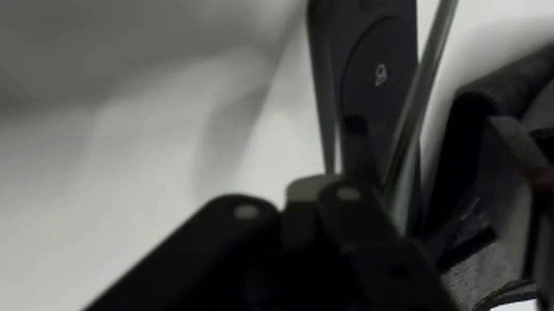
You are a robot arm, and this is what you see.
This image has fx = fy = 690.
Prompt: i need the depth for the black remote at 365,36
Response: ~22 centimetres.

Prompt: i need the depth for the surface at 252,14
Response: ~19 centimetres.

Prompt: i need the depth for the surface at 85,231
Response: ~18 centimetres.

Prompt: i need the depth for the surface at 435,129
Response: ~29 centimetres.

